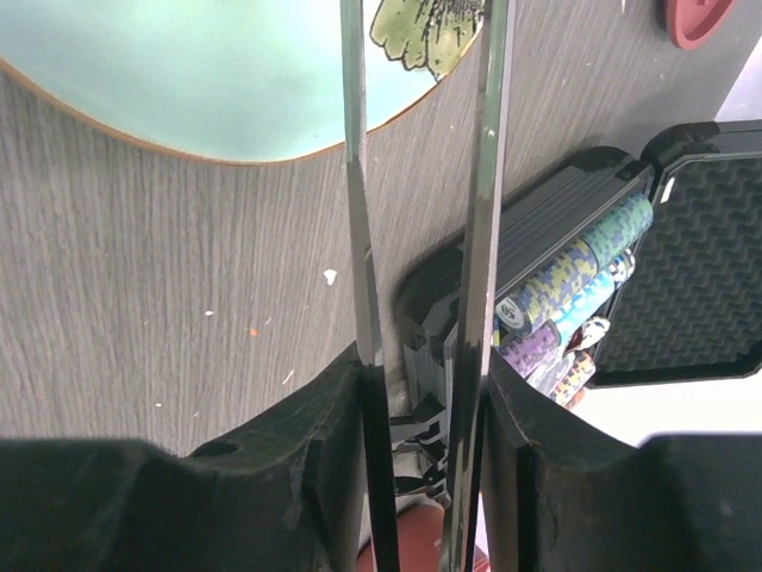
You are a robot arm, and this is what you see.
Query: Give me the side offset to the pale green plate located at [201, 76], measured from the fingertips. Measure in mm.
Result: Left 63mm.
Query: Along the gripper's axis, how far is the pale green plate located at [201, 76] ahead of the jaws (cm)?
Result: Around 6.1cm.
